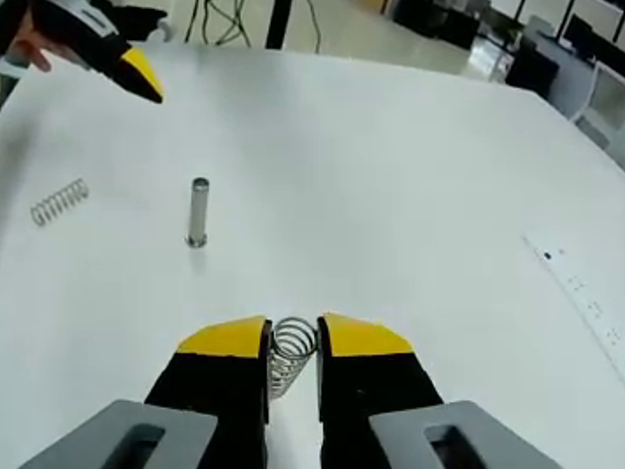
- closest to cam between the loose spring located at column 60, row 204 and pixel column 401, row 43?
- The loose spring located at column 60, row 204.
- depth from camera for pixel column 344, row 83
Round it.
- 55 cm.
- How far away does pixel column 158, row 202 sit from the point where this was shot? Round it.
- 28 cm.
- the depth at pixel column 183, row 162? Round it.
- 32 cm.
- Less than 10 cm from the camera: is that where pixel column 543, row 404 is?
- No.
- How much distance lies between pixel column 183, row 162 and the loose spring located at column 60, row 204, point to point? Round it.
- 12 cm.
